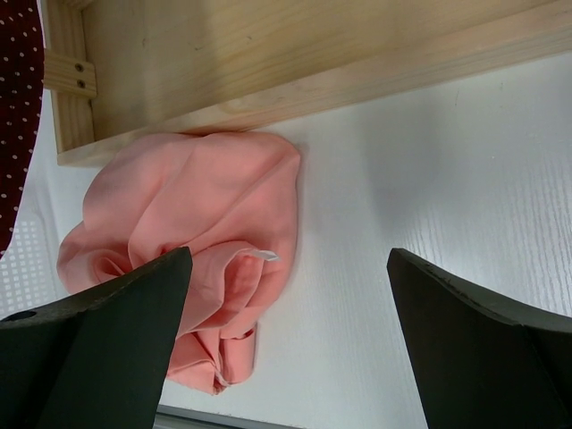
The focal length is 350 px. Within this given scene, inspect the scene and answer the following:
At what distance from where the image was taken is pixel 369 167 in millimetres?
320

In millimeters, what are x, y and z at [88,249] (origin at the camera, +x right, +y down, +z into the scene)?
(-206, 33, 384)

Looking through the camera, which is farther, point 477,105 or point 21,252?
point 21,252

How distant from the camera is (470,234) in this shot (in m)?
0.289

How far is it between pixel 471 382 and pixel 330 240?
26.1 centimetres

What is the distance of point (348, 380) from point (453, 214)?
19.0 centimetres

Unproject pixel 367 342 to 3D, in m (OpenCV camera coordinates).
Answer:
(0.084, 0.118, 0.336)

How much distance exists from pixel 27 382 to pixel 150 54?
0.473 meters

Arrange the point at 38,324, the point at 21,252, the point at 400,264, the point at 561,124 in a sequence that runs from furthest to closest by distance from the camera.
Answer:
1. the point at 21,252
2. the point at 561,124
3. the point at 400,264
4. the point at 38,324

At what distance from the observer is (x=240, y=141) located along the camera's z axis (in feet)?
1.127

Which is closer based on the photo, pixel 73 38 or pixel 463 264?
pixel 463 264

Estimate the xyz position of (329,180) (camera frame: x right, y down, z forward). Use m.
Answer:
(0.048, -0.037, 0.339)

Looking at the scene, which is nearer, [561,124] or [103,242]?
[561,124]

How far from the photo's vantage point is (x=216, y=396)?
0.431 metres

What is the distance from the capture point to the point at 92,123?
51.1cm

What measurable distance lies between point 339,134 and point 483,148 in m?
0.123

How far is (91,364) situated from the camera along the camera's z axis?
3.11 inches

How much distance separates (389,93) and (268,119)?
0.372 feet

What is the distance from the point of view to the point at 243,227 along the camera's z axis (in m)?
0.347

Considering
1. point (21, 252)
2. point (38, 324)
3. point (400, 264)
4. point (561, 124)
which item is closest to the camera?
point (38, 324)

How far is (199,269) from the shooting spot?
1.129 ft

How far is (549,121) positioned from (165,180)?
33.0 cm

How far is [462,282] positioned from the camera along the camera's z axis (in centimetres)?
10.4
